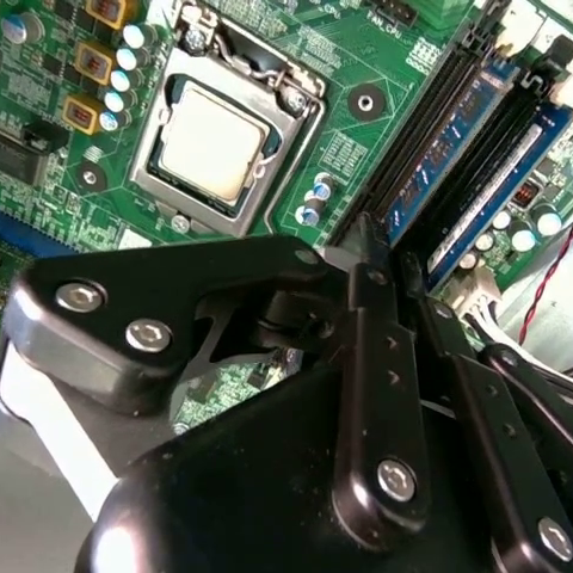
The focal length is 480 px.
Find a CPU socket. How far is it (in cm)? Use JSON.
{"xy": [227, 130], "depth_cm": 15.5}
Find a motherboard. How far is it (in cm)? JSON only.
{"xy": [127, 124], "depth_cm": 16.3}
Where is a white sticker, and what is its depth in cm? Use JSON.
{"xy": [131, 239], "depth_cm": 18.7}
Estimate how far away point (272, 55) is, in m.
0.15
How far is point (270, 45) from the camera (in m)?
0.14
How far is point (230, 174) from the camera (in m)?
0.16
